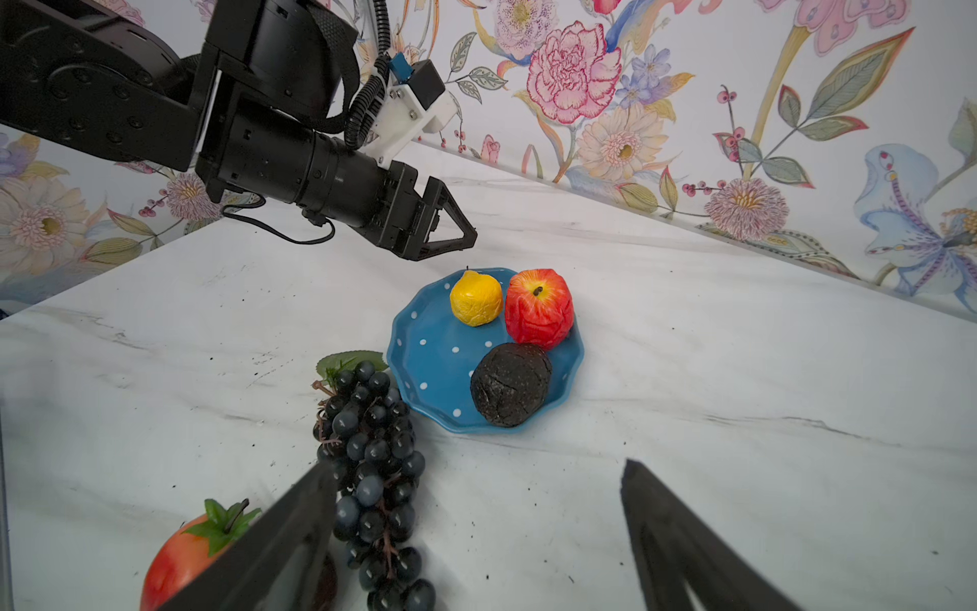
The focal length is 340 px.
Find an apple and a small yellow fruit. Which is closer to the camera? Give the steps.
Apple: pixel (537, 298), depth: about 31.1 cm
Small yellow fruit: pixel (476, 294), depth: about 35.7 cm
Depths: 31.1 < 35.7
Answer: apple
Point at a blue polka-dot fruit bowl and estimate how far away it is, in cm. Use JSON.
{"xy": [439, 349], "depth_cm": 36.3}
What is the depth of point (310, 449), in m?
0.306
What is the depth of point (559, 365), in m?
0.333
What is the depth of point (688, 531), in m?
0.068
